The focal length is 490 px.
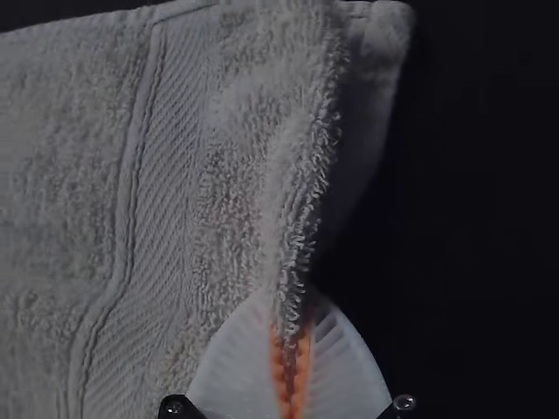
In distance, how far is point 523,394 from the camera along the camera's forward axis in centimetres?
10.7

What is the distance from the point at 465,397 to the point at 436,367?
1.3cm

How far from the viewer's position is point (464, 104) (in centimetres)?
13.3

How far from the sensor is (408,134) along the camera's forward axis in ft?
0.44

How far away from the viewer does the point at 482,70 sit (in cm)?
13.5

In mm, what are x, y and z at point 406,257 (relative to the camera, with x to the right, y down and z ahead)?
(32, 10, 125)

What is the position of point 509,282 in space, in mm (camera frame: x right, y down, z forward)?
(60, 17, 115)

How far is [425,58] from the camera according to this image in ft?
0.46

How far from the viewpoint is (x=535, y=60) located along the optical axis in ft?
0.43

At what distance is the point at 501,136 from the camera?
12.8cm

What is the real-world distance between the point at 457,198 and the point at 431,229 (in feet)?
0.04

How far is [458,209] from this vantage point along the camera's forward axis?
0.12 metres

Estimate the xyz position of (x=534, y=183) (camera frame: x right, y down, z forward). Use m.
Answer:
(0.071, -0.010, 0.121)

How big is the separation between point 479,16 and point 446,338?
10.7cm

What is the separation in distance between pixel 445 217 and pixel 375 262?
23 millimetres

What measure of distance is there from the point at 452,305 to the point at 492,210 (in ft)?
0.09

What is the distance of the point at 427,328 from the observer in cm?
11.8
